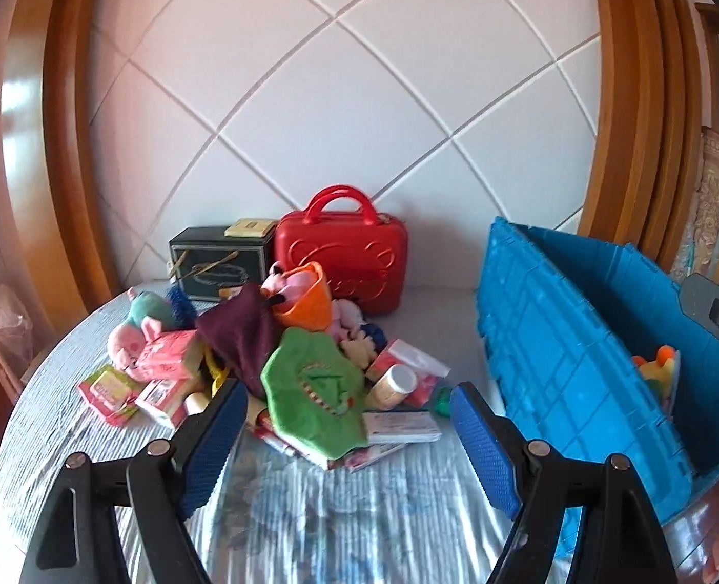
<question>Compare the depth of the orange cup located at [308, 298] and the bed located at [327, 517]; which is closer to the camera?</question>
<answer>the bed</answer>
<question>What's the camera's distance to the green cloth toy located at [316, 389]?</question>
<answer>about 42.2 cm</answer>
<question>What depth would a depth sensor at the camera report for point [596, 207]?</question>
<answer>about 66.1 cm</answer>
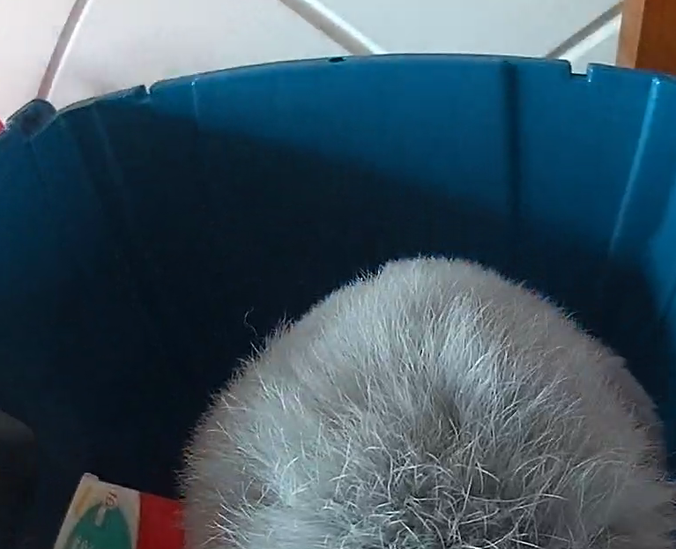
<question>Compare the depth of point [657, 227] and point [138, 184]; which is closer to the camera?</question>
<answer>point [657, 227]</answer>
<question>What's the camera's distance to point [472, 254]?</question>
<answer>about 29.0 cm</answer>
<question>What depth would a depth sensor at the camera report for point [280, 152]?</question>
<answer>about 28.2 cm</answer>
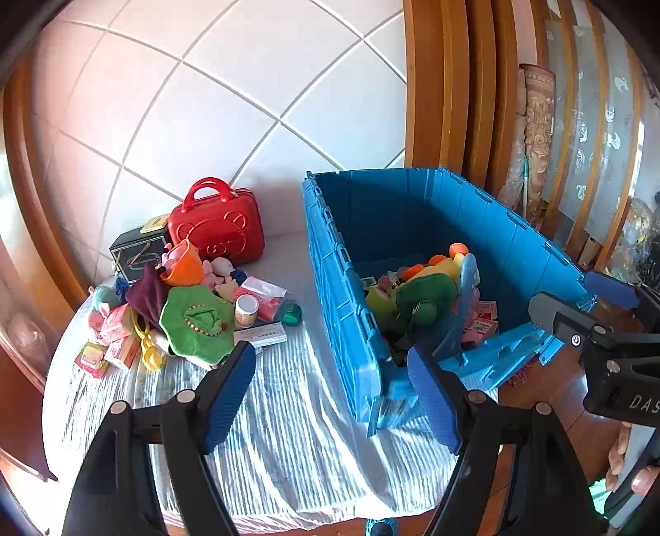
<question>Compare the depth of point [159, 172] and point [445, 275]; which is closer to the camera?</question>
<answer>point [445, 275]</answer>
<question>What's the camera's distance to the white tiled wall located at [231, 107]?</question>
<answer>about 61.2 cm</answer>
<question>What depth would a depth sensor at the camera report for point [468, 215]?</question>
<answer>about 54.1 cm</answer>
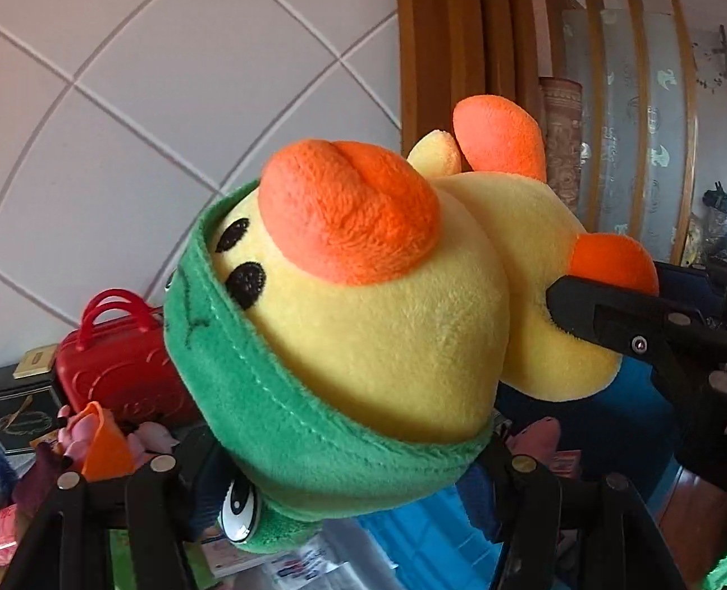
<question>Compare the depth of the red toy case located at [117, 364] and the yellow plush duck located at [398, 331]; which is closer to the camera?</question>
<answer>the yellow plush duck</answer>
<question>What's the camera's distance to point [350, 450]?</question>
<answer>about 6.7 cm</answer>
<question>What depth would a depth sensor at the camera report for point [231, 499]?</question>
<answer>about 8.8 cm</answer>
